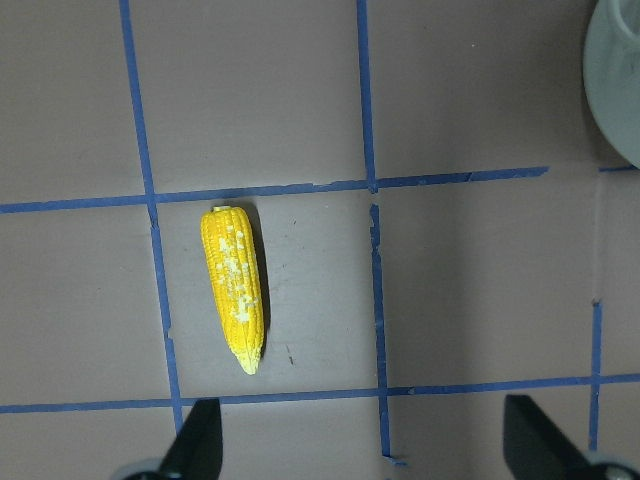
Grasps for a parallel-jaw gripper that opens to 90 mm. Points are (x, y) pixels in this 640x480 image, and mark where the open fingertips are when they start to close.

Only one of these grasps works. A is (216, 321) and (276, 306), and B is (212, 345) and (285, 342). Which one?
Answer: A

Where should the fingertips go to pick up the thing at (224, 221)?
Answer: [[210, 295], [272, 285]]

